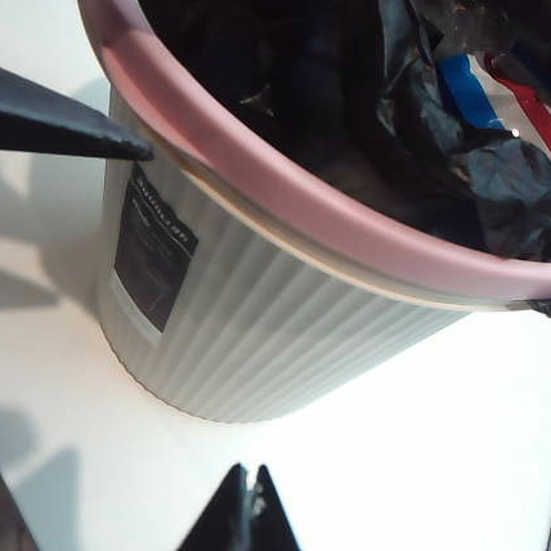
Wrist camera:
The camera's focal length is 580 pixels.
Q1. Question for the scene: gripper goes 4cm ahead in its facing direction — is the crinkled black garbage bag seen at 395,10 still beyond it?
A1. yes

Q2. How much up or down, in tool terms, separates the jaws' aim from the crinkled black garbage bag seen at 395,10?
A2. Offset is 5.4cm up.

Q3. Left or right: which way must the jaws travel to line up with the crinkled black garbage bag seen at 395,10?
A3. My answer: right.

